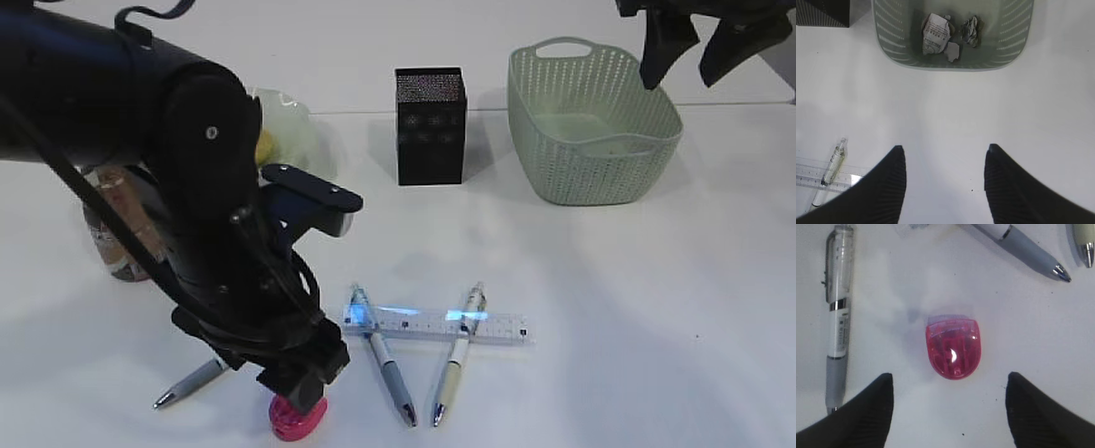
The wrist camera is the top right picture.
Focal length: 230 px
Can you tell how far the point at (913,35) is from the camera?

The point at (913,35) lies at roughly 12.2 inches from the camera.

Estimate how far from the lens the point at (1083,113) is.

The camera's distance to the point at (1083,113) comes out to 12.2 inches.

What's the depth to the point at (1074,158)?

The camera sees the point at (1074,158) at a depth of 12.4 inches.

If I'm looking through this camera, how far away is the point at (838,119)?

The point at (838,119) appears at a camera distance of 12.5 inches.

